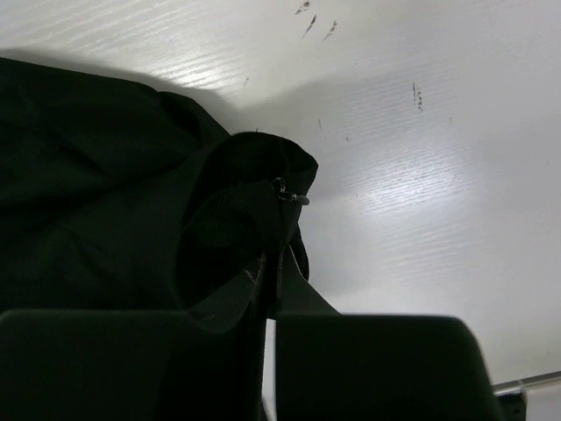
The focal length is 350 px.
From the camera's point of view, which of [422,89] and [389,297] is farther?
[389,297]

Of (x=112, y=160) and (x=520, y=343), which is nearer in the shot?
(x=112, y=160)

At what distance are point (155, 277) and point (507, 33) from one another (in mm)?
294

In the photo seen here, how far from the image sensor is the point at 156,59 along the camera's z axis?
0.747 feet

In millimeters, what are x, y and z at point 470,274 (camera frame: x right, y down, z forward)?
(166, 60, 313)

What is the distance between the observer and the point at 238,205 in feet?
0.474

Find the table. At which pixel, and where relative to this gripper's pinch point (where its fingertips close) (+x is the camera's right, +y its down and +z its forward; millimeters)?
(421, 158), offset (108, -57, 115)

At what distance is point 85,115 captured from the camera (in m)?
0.218

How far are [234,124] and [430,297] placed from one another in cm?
23.8

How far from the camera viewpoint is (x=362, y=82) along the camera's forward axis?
23.9cm

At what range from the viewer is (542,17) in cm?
22.5

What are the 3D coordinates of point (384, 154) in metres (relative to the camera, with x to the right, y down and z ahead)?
(0.073, -0.041, 0.262)

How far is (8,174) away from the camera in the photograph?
22.8 cm

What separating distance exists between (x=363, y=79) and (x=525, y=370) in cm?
36.0

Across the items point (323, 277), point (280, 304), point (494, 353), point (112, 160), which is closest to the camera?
point (280, 304)

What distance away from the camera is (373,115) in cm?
24.9

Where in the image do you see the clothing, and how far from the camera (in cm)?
(96, 193), 24.3 cm

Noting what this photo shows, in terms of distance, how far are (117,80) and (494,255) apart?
33.5cm

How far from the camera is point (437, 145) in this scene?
0.854 ft
